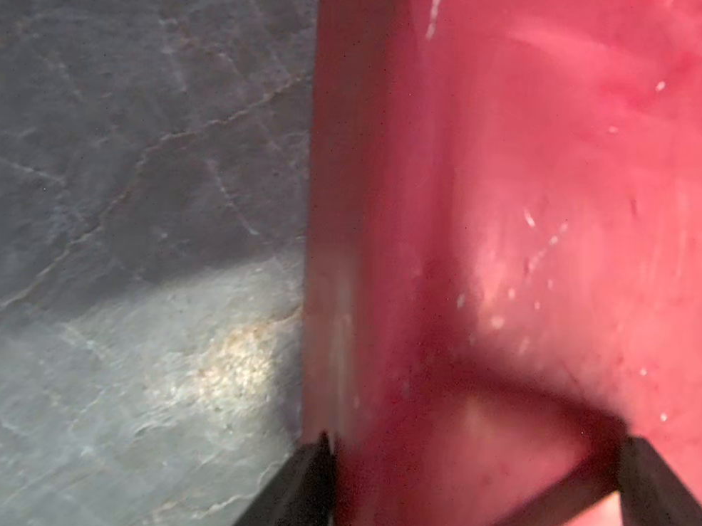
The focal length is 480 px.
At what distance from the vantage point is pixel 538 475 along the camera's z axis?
0.269ft

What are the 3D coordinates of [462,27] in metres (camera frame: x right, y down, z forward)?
(0.013, -0.026, 0.052)

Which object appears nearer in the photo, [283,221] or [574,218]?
[574,218]

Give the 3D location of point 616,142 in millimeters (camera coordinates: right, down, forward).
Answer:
(38, -16, 61)

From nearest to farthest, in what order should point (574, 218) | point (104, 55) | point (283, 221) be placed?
point (574, 218), point (104, 55), point (283, 221)

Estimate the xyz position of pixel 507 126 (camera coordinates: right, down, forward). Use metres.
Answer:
(0.020, -0.016, 0.057)

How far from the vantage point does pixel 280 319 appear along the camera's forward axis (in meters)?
0.15

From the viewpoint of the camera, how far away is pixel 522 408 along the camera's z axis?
0.251ft

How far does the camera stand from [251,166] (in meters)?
0.13

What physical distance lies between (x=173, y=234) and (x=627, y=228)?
0.355 feet

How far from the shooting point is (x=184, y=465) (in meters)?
0.16

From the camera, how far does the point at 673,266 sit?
0.07 metres

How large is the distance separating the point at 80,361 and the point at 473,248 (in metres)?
0.12

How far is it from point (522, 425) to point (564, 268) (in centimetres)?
2.6

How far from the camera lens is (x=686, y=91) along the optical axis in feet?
0.20

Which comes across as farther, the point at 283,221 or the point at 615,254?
the point at 283,221

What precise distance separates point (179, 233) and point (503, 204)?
9.5 cm

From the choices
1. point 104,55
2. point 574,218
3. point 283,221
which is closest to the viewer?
point 574,218

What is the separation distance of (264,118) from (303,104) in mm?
10

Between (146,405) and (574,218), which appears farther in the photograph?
(146,405)

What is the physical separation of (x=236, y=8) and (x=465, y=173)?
0.281 feet

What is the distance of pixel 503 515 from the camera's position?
0.270ft

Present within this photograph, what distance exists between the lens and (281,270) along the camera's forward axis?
0.471 feet
